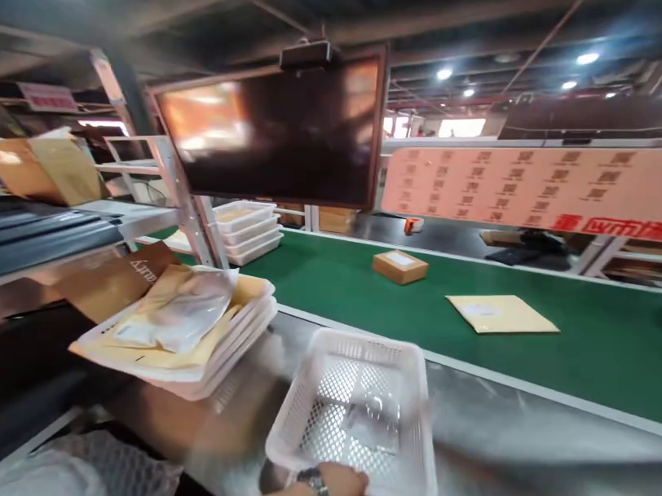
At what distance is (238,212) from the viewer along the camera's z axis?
1.602 metres

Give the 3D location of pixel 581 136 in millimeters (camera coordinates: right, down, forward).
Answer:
(965, -574, 1123)

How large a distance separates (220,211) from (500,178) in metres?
1.452

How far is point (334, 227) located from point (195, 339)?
1397 mm

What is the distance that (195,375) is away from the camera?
47.4cm

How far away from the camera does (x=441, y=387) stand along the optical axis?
0.784 metres

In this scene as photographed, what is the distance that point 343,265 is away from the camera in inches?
58.53

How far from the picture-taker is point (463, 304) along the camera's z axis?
1.108 m

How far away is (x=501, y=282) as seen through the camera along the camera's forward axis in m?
1.455

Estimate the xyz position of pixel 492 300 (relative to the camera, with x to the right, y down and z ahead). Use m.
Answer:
(0.631, 0.277, 1.092)

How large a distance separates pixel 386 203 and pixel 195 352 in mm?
586

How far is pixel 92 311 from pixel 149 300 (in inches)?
5.55

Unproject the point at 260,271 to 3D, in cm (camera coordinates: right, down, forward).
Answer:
(-39.2, 17.2, 138.3)

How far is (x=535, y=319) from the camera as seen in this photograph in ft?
3.340

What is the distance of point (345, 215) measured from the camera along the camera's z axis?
5.935 feet

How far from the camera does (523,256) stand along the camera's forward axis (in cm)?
163.4

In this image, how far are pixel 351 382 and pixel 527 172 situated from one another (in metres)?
0.780
